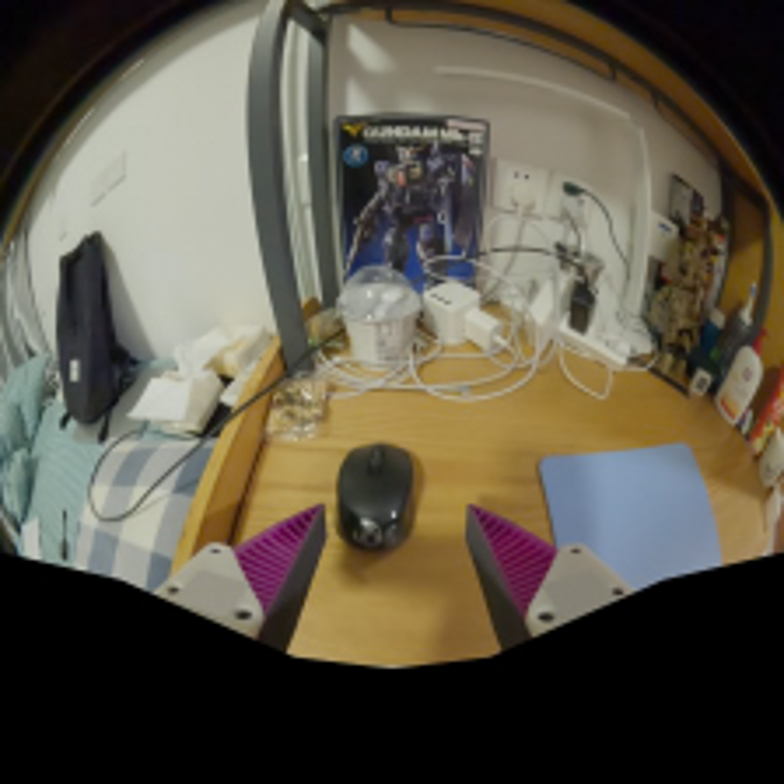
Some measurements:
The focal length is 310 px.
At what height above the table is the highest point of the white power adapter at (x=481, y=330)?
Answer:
5 cm
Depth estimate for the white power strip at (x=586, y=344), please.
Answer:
38 cm
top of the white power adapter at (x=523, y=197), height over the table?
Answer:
22 cm
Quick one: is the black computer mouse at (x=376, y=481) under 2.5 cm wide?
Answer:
no
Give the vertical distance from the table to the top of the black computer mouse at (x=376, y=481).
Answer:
4 cm
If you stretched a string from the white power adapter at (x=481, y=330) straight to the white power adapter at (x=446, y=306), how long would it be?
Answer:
5 cm
